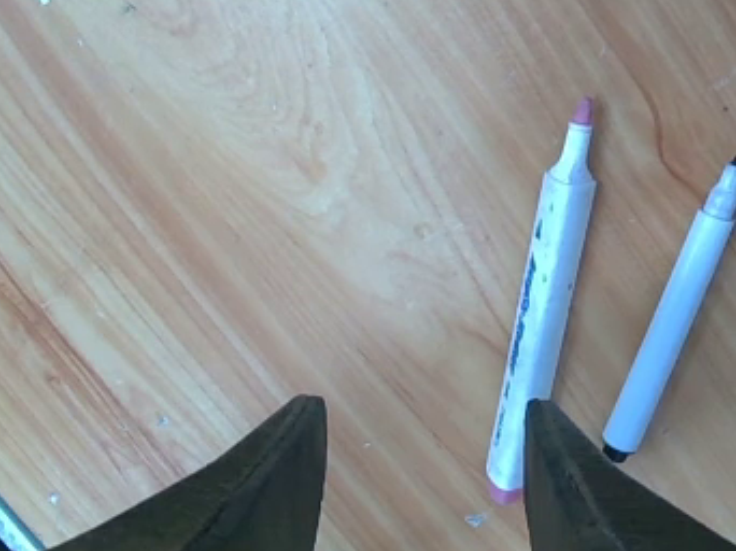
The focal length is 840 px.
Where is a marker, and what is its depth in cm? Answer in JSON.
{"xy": [567, 188], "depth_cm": 19.8}
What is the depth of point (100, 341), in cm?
25.6
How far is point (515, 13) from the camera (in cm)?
19.6
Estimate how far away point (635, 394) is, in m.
0.215
